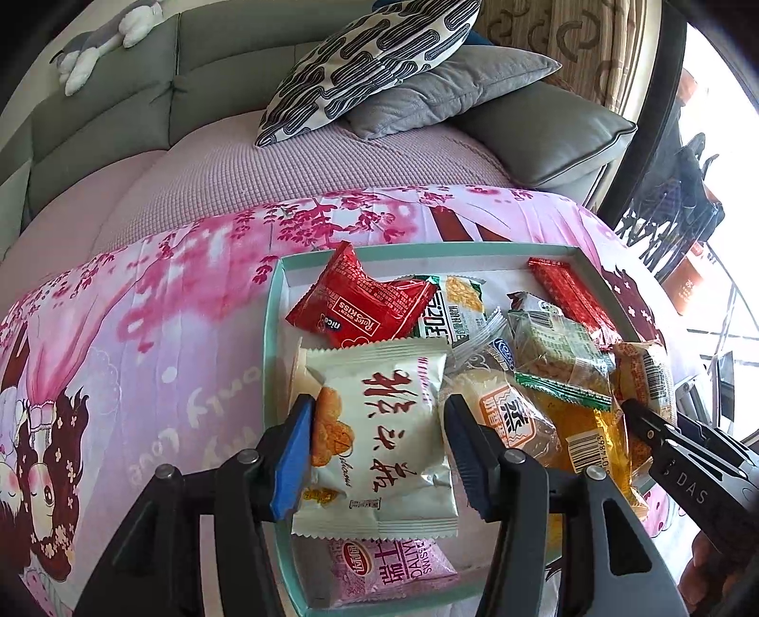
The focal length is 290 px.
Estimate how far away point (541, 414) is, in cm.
12.5
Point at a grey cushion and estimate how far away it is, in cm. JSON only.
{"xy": [445, 90], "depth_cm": 34.8}
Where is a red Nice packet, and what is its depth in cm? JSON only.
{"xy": [365, 303], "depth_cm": 16.5}
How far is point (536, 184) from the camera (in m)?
0.370
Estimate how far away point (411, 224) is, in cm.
27.6
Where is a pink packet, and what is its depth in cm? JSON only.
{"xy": [379, 569], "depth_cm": 9.5}
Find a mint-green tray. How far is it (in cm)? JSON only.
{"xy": [417, 250], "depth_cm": 22.6}
